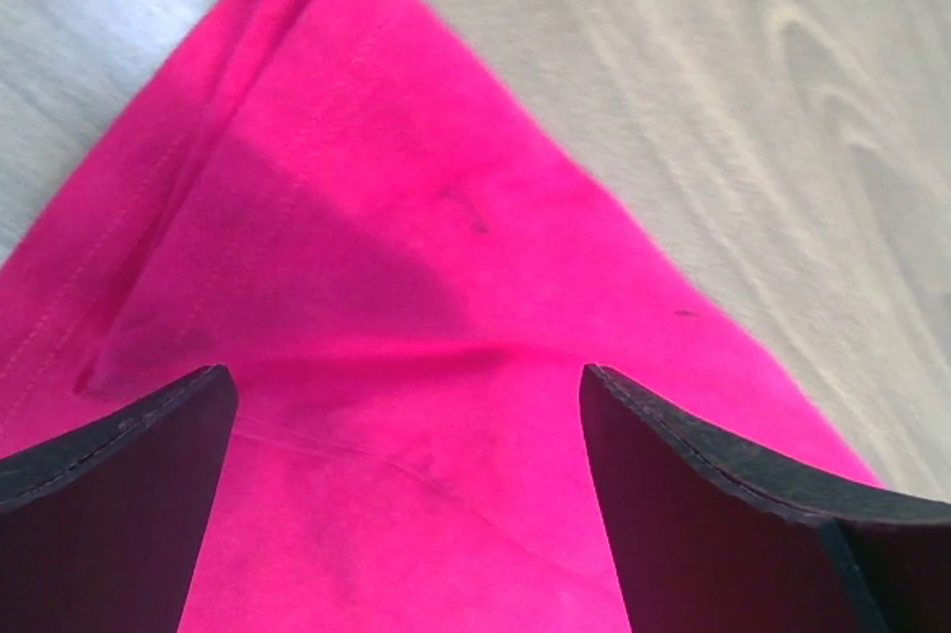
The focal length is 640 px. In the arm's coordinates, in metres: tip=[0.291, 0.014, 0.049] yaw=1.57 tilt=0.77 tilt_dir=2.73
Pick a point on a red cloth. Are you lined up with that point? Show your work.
Red cloth: pixel (325, 210)
Spot straight below the gripper: (362, 342)
Error right in the picture ≈ -0.010 m
Error up in the picture ≈ 0.038 m
Picture right, in the arm's axes = (cos(yaw), sin(yaw)) = (cos(1.57), sin(1.57)) = (0.001, 1.000)
Picture up, in the arm's axes = (-sin(yaw), cos(yaw)) = (-1.000, 0.001)
Move = error right × picture right + error up × picture up = -0.010 × (0.001, 1.000) + 0.038 × (-1.000, 0.001) = (-0.038, -0.010) m
Goal = tip + move = (0.291, 0.014) + (-0.038, -0.010) = (0.253, 0.004) m
Length of the move = √((-0.038)² + (-0.010)²) = 0.039 m
Lined up (within 0.02 m)? 0.039 ≥ 0.02, so no
